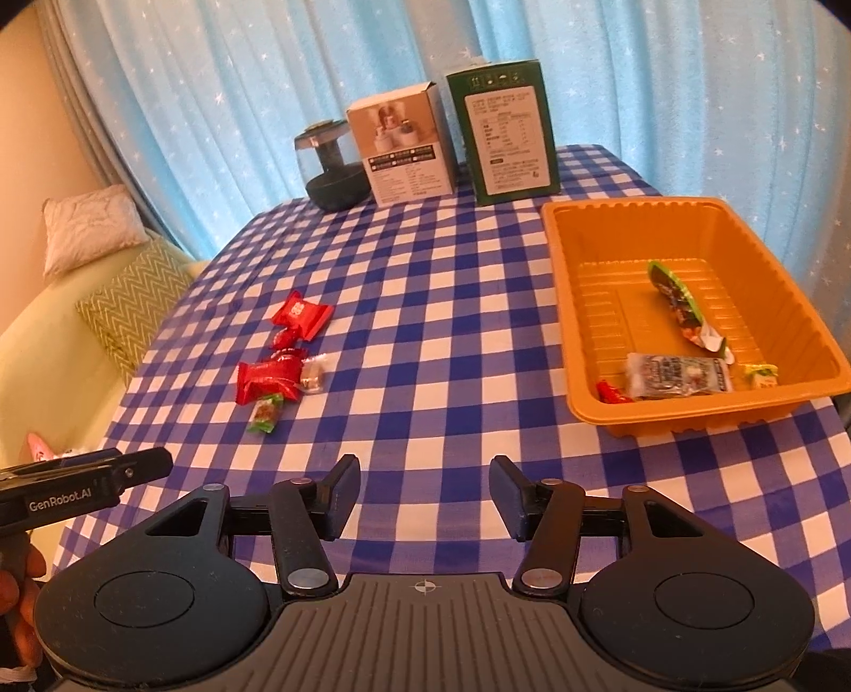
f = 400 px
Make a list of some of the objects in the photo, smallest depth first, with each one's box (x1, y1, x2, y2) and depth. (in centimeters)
yellow candy wrapper: [742, 364, 779, 389]; 22.8 cm
red candy packet: [596, 380, 633, 404]; 24.0 cm
green snack packet: [648, 261, 735, 365]; 27.2 cm
orange plastic bin: [542, 197, 851, 435]; 34.0 cm
green snack packet: [247, 393, 285, 434]; 34.6 cm
red candy packet: [236, 357, 302, 405]; 36.1 cm
red candy packet: [270, 326, 301, 351]; 41.7 cm
red candy packet: [271, 290, 333, 341]; 42.8 cm
dark green box: [447, 60, 561, 205]; 43.8 cm
brown cardboard box: [347, 83, 457, 205]; 55.1 cm
green patterned pillow: [76, 241, 192, 383]; 103.5 cm

